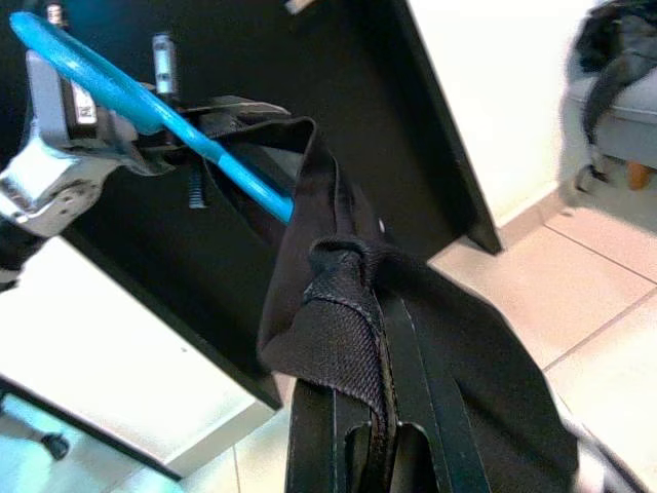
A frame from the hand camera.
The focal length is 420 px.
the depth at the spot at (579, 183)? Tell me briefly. From the lens, the spot at (579, 183) is about 1.105 m away.
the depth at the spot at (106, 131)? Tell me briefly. From the lens, the spot at (106, 131) is about 0.271 m away.
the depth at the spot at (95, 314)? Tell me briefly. From the lens, the spot at (95, 314) is about 0.888 m away.
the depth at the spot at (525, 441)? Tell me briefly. From the lens, the spot at (525, 441) is about 0.105 m away.
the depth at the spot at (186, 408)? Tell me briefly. From the lens, the spot at (186, 408) is about 1.080 m away.
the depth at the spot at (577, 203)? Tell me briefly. From the lens, the spot at (577, 203) is about 1.123 m away.
